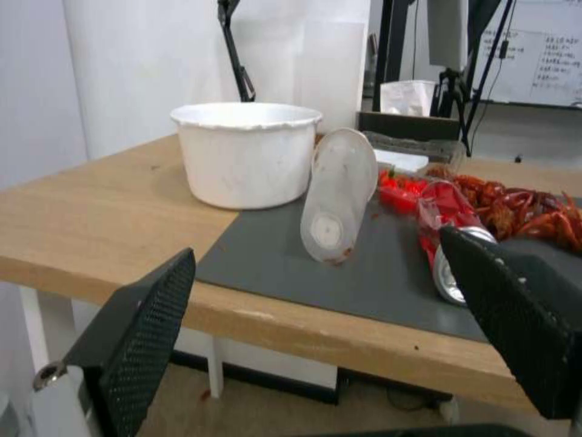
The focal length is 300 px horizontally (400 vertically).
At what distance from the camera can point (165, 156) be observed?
0.614m

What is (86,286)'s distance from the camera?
0.904ft

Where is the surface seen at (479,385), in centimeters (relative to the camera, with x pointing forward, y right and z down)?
(20.4, 13.3, 8.6)

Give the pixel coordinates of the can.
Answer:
(447, 281)

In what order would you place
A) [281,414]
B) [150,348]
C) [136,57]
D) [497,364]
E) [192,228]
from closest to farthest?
[150,348] < [497,364] < [192,228] < [136,57] < [281,414]

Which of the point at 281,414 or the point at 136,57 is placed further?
the point at 281,414

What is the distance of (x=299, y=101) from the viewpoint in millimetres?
793

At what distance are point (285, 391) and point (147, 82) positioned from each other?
3.125ft

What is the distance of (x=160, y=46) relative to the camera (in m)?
0.867

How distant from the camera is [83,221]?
36.3 cm

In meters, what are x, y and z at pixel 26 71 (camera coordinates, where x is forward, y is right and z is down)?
(0.755, -0.679, -0.291)

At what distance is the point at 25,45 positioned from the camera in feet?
2.450

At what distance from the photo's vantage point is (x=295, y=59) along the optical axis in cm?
80.2

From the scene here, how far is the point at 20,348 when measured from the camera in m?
0.840

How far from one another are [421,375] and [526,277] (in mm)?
157

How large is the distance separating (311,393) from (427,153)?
852 millimetres

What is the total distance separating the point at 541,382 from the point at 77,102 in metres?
1.147

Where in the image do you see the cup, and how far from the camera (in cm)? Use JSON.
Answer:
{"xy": [339, 193], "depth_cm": 29.8}

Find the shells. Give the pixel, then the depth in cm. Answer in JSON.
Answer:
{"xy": [515, 206], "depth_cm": 39.4}

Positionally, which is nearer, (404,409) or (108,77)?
(108,77)
